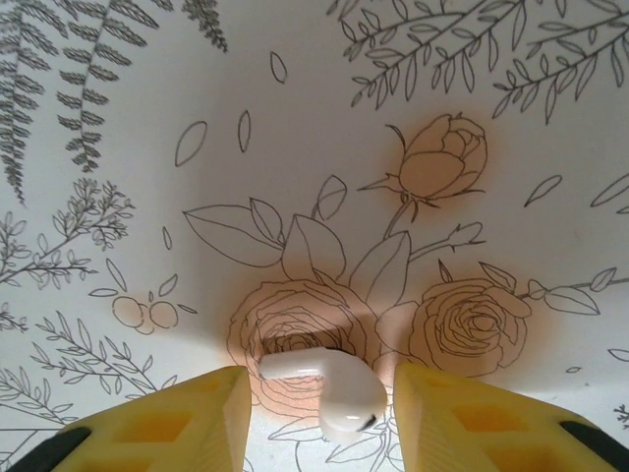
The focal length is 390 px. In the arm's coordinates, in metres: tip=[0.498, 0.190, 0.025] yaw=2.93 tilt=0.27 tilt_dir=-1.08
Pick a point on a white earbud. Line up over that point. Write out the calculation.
White earbud: at (329, 385)
Going straight down, the gripper lands at: (322, 382)
Gap right in the image ~ 0.003 m
Gap up in the image ~ 0.003 m
Image right, in the arm's axes = (cos(yaw), sin(yaw)) = (cos(2.93), sin(2.93)) = (-0.978, 0.210)
Image up, in the arm's axes = (-sin(yaw), cos(yaw)) = (-0.210, -0.978)
Move = gap right * image right + gap up * image up = 0.003 * (-0.978, 0.210) + 0.003 * (-0.210, -0.978) = (-0.004, -0.002) m
Goal = tip + move = (0.498, 0.190) + (-0.004, -0.002) = (0.494, 0.188) m
Length of the move = sqrt((-0.004)**2 + (-0.002)**2) = 0.004 m
Lined up before the move (within 0.02 m)? 0.004 < 0.02, so yes
